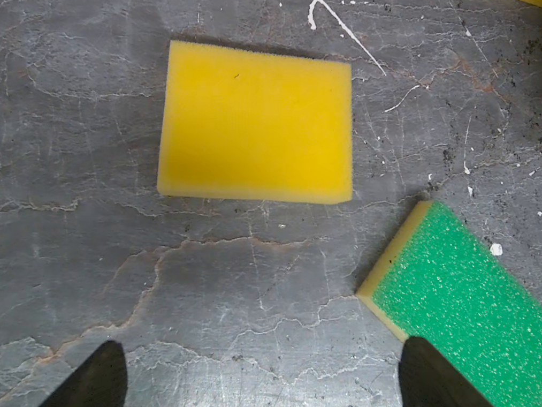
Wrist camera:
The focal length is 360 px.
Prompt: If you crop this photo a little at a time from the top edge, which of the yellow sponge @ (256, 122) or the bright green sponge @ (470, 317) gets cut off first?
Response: the yellow sponge

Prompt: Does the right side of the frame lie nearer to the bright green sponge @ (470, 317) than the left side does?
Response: yes

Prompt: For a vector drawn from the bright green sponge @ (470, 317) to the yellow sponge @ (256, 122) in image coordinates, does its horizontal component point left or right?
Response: left

